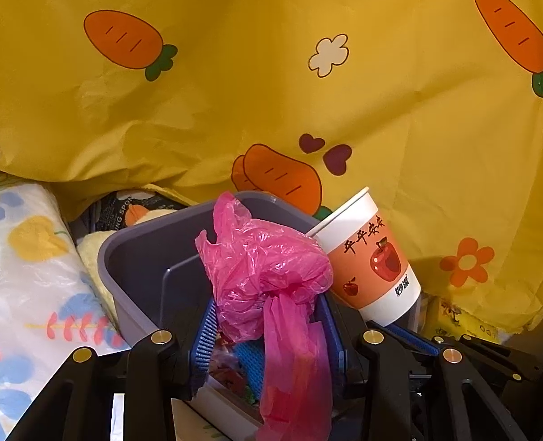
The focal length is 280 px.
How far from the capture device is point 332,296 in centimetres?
10.1

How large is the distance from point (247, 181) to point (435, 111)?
31.1 centimetres

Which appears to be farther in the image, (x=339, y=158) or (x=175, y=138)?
(x=175, y=138)

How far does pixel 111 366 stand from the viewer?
6.6cm

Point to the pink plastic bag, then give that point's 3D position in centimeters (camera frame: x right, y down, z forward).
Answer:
[267, 275], at (-0.1, 1.9, 9.4)

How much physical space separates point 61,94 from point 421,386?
458 mm

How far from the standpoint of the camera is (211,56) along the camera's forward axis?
1.284 feet

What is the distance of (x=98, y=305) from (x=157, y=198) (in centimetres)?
29.7

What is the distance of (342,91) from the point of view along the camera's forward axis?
325 mm

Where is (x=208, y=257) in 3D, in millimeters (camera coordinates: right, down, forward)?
(-26, 15, 108)

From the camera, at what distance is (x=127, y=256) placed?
200 mm

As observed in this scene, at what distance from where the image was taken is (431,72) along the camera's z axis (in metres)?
0.263

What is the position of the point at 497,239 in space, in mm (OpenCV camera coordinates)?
(316, 27, 284)

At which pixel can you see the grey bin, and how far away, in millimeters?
(146, 266), 227 millimeters

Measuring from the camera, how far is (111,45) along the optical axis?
0.283 meters

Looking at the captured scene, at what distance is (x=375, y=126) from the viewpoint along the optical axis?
33.6cm

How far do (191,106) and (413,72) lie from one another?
0.361 meters

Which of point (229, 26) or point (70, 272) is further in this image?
point (229, 26)

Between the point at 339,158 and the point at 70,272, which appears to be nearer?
the point at 70,272
